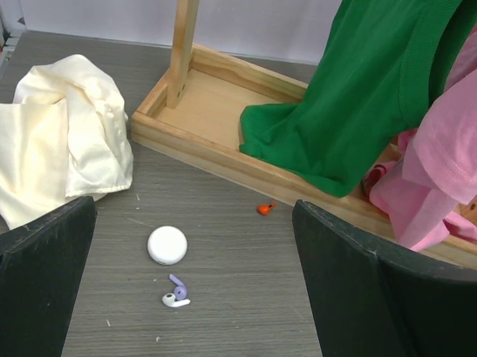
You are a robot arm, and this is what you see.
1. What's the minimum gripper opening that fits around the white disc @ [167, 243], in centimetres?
Somewhere near 4.8 cm.
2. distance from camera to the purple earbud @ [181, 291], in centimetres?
Around 39.6 cm.
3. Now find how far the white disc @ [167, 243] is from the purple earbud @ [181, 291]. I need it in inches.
They're about 2.3 in apart.
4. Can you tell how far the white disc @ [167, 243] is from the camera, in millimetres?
Estimated at 421 mm.
